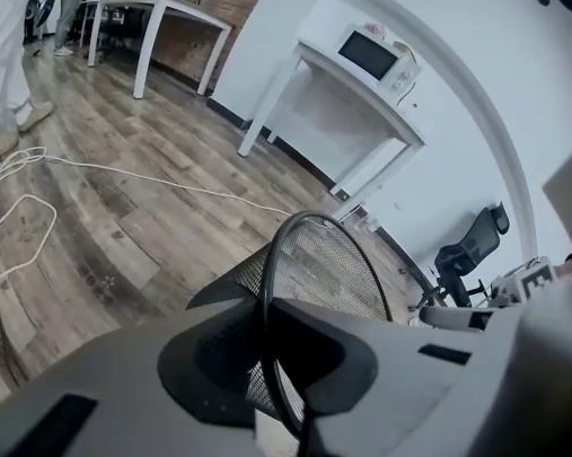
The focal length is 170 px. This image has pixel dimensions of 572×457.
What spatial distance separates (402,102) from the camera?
3.105ft

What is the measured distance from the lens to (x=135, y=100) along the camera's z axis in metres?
0.704

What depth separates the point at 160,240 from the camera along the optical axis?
1.524 ft

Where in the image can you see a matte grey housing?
[106,403]

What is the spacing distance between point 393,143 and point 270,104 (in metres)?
0.997

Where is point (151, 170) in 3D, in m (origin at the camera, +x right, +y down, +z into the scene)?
(-0.570, -0.243, 0.566)

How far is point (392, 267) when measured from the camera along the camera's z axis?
143.9cm

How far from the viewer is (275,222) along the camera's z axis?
862 millimetres

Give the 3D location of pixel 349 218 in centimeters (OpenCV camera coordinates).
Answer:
(54.8, -8.3, 145.2)

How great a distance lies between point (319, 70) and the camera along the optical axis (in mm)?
978

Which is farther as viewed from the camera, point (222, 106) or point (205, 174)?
point (222, 106)

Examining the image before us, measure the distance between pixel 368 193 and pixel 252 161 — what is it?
747 mm

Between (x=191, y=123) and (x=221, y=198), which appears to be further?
(x=191, y=123)

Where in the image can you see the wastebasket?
(336, 269)

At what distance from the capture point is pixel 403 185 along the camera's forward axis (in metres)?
1.318

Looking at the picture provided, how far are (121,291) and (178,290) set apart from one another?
164 millimetres

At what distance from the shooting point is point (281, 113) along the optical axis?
4.119 ft

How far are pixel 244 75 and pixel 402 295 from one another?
217.0 centimetres

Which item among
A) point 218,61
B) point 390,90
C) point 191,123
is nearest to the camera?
point 390,90
